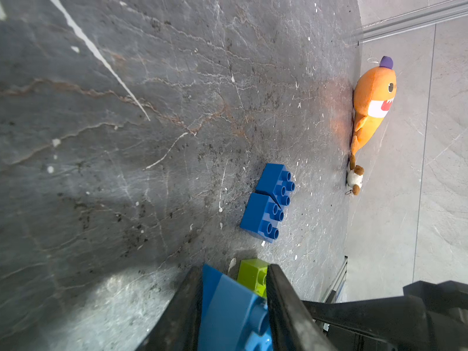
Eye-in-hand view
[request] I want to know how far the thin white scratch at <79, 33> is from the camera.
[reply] Approximately 7.7 centimetres.
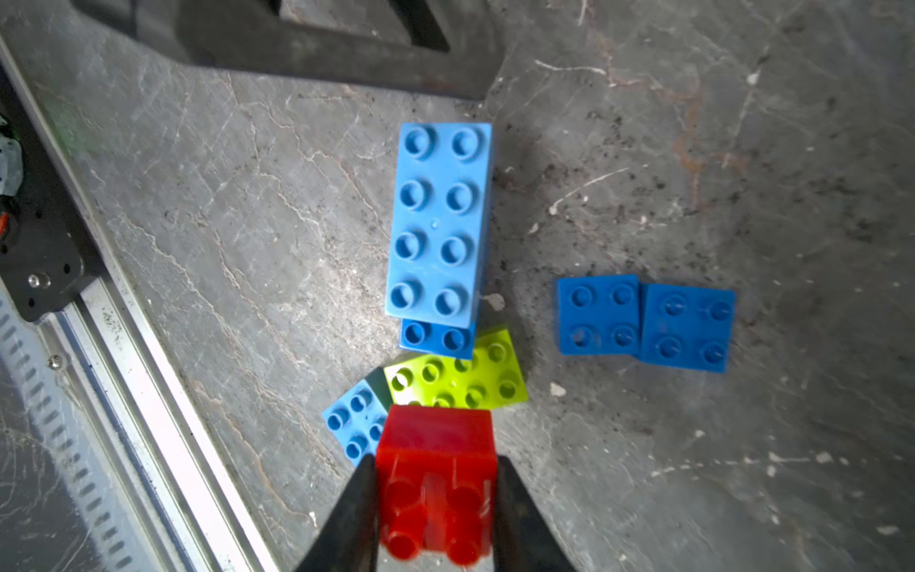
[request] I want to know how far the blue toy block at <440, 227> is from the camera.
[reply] Approximately 11.0 centimetres.
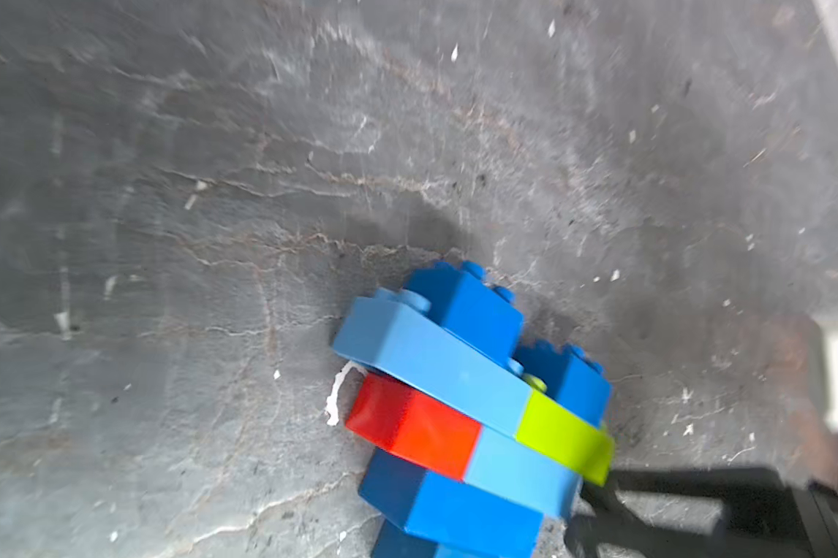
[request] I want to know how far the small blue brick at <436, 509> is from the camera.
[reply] Approximately 15.7 centimetres.
